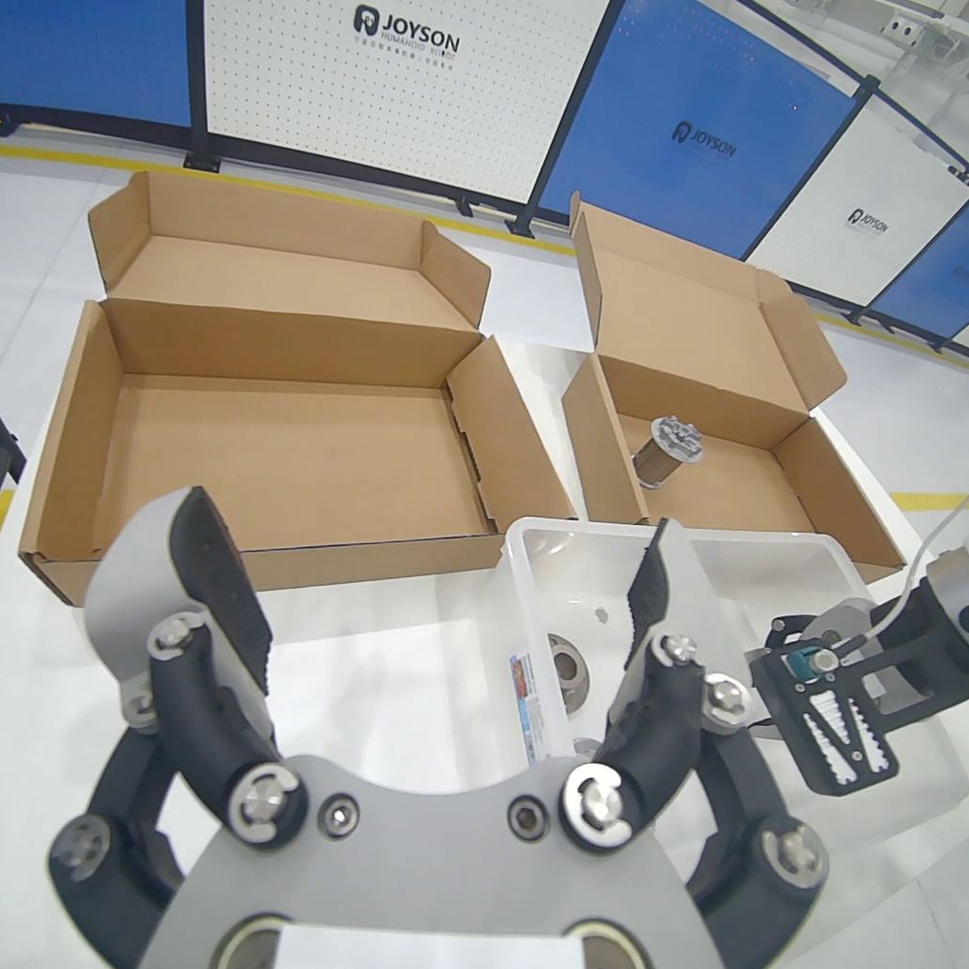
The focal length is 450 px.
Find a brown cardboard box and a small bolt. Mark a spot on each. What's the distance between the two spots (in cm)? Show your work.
Brown cardboard box: pixel (292, 355), depth ≈ 39.3 cm
Small bolt: pixel (679, 646), depth ≈ 7.9 cm
Gap in the image plane ≈ 21.9 cm
Depth gap = 39.3 − 7.9 = 31.4 cm
Total distance = √(gap in the image plane² + depth gap²) = √(21.9² + 31.4²) = 38.3 cm
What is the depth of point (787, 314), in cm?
57.1
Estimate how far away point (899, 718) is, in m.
0.191
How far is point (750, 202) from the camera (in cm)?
200.7
